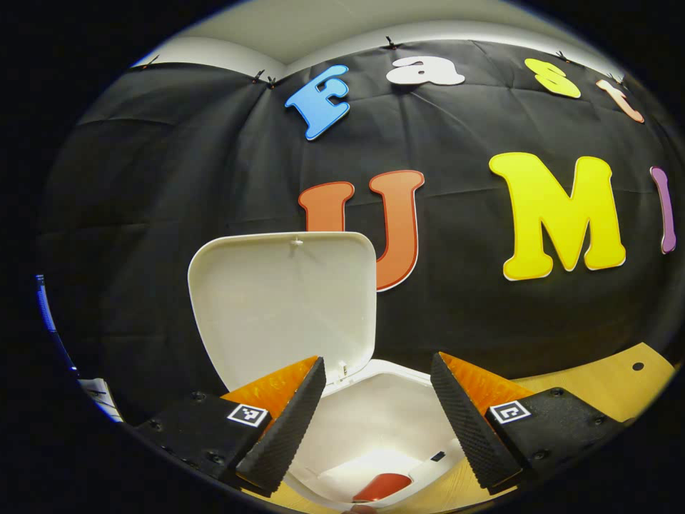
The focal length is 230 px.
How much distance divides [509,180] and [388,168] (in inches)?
10.34

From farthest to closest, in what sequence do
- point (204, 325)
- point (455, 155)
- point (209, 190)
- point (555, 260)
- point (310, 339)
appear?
point (209, 190), point (455, 155), point (555, 260), point (310, 339), point (204, 325)

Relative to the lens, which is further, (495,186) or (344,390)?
(495,186)

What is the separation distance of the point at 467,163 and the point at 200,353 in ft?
2.761

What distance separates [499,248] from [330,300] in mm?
343

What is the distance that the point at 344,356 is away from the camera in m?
0.227

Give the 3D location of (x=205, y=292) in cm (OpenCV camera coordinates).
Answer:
(-9.8, 2.7, 13.8)

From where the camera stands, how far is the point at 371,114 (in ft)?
1.613

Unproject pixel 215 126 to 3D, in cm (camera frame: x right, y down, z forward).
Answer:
(-43.4, -46.3, 53.1)

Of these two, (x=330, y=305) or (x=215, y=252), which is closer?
(x=215, y=252)

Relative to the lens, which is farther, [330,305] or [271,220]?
[271,220]

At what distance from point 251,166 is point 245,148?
97 mm

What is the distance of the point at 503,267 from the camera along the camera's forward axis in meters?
0.350

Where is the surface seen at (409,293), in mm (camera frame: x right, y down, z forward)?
(132, 82, 435)

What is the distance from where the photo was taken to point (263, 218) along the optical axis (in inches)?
22.60

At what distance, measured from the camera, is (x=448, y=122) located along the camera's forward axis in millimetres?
401

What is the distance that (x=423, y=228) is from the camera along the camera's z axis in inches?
16.82

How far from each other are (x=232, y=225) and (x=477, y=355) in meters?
0.720

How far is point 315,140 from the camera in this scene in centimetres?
55.7

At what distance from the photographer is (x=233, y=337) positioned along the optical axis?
0.155m

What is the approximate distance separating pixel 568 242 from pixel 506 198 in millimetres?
167

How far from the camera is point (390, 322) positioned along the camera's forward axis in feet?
1.479

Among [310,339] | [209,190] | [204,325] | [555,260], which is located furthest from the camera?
[209,190]
